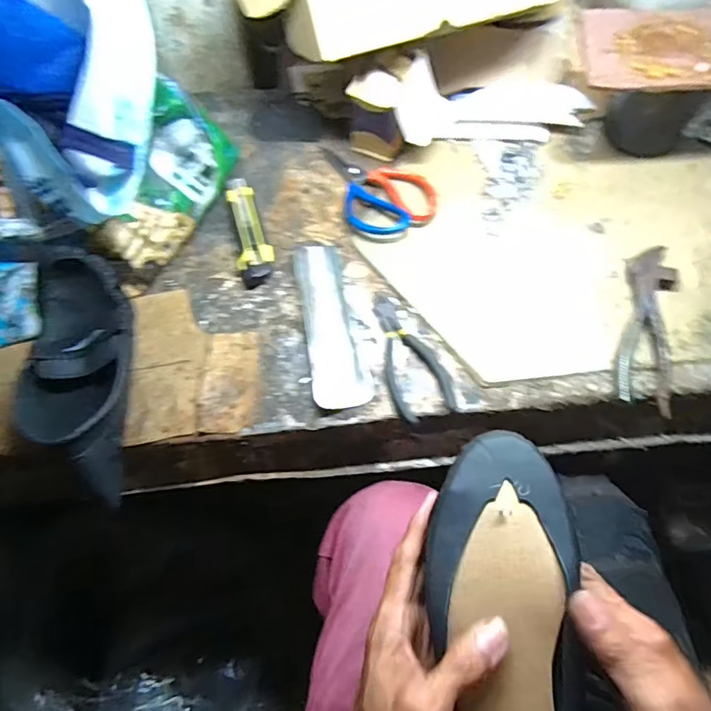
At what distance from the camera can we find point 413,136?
623 millimetres

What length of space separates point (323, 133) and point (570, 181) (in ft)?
1.022

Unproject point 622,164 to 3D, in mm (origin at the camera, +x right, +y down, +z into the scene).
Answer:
(313, -222, 627)

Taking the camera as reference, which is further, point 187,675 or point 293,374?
point 187,675

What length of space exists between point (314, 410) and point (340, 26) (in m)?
0.393

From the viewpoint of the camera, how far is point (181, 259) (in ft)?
2.001

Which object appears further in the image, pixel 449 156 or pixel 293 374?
pixel 449 156

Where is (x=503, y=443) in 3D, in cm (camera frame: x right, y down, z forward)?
(10.3, 6.2, 36.2)

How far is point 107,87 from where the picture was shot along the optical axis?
0.505m

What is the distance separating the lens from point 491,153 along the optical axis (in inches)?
25.58

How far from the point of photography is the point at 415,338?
533mm

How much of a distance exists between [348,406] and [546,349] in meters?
0.217

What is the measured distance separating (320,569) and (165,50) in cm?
74.6

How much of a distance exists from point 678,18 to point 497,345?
0.422m

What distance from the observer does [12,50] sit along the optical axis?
486mm

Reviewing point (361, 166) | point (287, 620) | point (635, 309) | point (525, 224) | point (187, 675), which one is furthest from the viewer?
point (287, 620)

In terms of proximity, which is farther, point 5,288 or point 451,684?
point 5,288

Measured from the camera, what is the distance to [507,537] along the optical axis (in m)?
0.335

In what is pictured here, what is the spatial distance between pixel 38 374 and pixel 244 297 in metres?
0.214

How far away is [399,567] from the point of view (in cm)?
35.6

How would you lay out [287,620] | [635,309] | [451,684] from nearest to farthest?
[451,684], [635,309], [287,620]

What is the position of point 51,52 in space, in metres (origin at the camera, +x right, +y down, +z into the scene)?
(-0.284, -0.282, 0.506)

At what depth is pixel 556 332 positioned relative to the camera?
553 mm
